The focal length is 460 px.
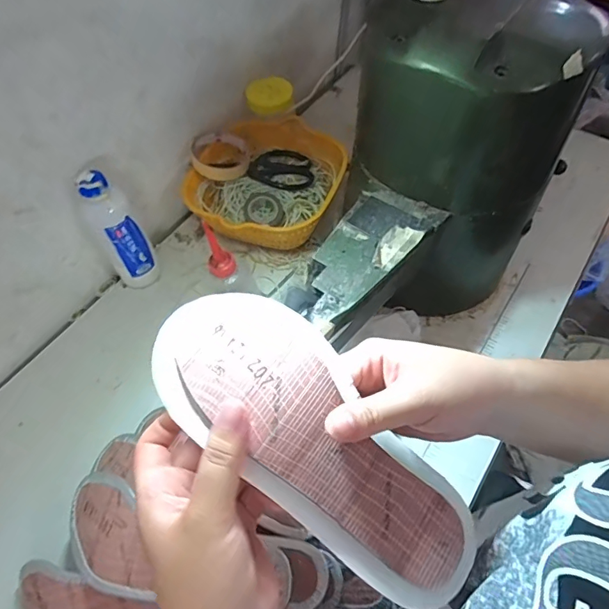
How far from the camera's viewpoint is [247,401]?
0.845ft

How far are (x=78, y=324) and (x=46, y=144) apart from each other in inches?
9.28

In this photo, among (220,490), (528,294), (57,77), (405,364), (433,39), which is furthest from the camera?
(528,294)

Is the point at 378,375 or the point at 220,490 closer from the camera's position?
the point at 220,490

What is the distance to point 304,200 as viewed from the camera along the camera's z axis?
64.8 cm

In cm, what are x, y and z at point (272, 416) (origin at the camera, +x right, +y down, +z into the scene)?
(-1.8, 6.2, 25.4)

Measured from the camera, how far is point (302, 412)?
260 mm

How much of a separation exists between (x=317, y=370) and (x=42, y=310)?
45.3 centimetres

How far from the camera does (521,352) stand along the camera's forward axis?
57.2cm

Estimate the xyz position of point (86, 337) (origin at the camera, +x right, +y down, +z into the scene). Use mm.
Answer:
(-284, 43, 599)

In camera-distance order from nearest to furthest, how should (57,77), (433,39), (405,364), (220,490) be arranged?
(220,490)
(405,364)
(433,39)
(57,77)

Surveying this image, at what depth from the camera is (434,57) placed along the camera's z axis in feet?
1.175

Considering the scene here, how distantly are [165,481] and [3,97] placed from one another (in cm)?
38.8

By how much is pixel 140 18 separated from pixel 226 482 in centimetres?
50.6

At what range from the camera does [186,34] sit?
0.567 m

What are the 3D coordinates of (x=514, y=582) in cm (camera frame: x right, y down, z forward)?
(11.0, 14.6, 24.1)

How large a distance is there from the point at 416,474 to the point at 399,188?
0.285 m

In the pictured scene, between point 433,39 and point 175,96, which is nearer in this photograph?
point 433,39

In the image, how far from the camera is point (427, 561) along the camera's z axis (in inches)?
10.57

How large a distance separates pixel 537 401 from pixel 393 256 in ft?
0.595

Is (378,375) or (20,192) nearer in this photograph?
(378,375)

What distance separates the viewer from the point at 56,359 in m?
0.582

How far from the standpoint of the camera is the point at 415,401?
0.866 ft
